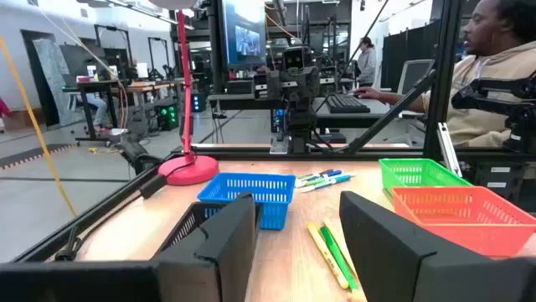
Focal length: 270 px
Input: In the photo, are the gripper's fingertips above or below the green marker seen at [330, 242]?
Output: above
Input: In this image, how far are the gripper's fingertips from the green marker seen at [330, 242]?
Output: ~31.7 centimetres
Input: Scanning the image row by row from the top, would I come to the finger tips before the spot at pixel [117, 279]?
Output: yes
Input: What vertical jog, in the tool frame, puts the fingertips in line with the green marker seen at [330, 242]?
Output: down 20.1 centimetres
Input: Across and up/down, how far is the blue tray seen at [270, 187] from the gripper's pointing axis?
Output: left 1.0 centimetres; down 18.5 centimetres
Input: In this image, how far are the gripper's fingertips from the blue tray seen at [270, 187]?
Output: ~41.8 centimetres
